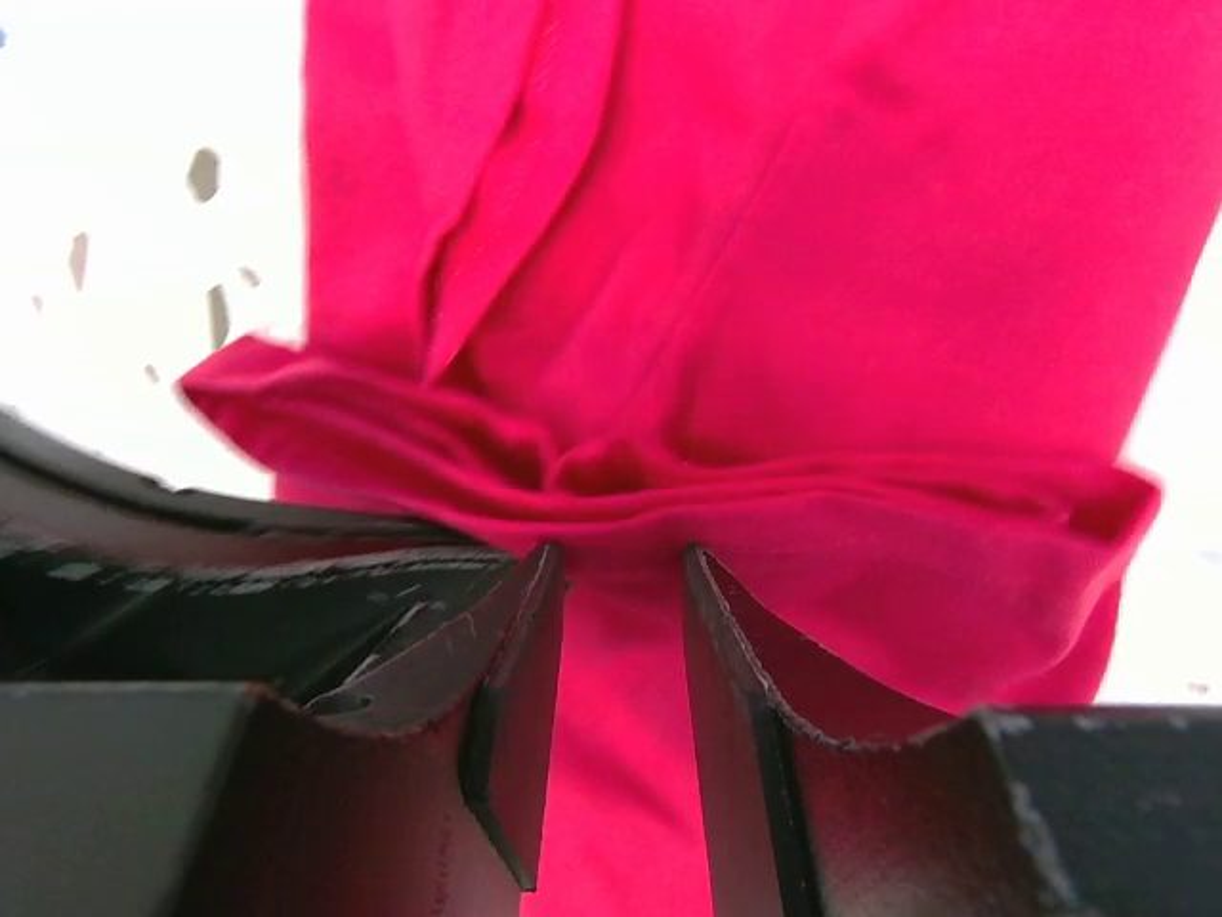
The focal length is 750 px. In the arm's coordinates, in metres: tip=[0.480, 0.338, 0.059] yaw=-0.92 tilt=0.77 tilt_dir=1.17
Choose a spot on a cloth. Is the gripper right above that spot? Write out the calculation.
Cloth: at (799, 287)
Going straight down, the gripper lands at: (629, 553)
Offset right in the image ≈ 0.029 m
Offset up in the image ≈ 0.052 m
Image right, in the arm's axes = (cos(yaw), sin(yaw)) = (cos(-0.92), sin(-0.92)) = (0.606, -0.796)
Image up, in the arm's axes = (-sin(yaw), cos(yaw)) = (0.796, 0.606)
Move = offset right × image right + offset up × image up = 0.029 × (0.606, -0.796) + 0.052 × (0.796, 0.606) = (0.059, 0.008) m
New position = tip + move = (0.480, 0.338) + (0.059, 0.008) = (0.539, 0.346) m
Length of the move = √(0.059² + 0.008²) = 0.060 m
Lined up (within 0.02 m)? 0.060 ≥ 0.02, so no
